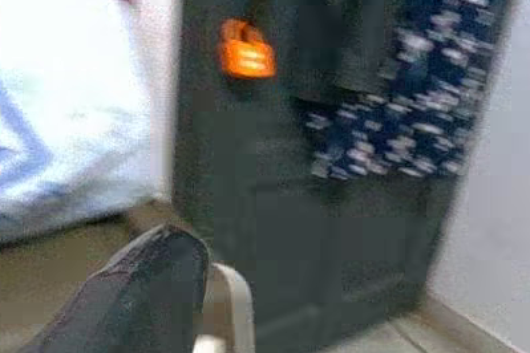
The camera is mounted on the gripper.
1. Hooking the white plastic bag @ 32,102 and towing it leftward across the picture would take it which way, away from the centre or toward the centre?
away from the centre
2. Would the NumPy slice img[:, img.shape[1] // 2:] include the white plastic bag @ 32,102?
no
